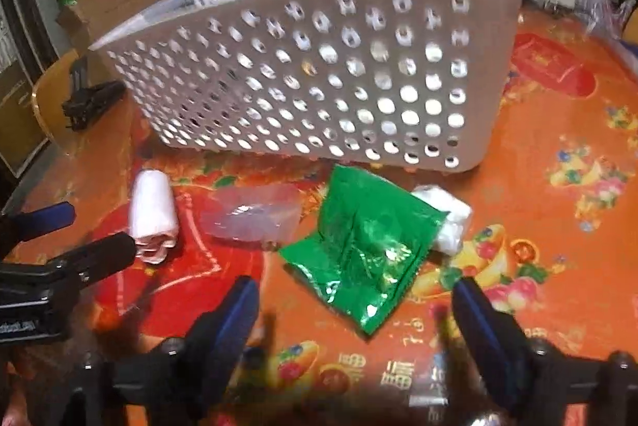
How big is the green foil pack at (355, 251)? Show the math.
Actual size ≈ 6.6 cm
Opposite edges: (322, 301), (399, 186)
Size in the image = √((399 - 322)² + (301 - 186)²) = 138 px
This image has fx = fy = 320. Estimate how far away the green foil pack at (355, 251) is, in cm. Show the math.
Distance = focal length × actual size / size in the image = 320 × 6.6 / 138 = 15.3 cm
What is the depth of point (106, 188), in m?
0.25
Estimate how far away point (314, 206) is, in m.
0.20
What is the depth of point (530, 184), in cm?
18.4
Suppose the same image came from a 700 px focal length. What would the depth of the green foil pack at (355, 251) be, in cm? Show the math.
Distance = focal length × actual size / size in the image = 700 × 6.6 / 138 = 33.5 cm
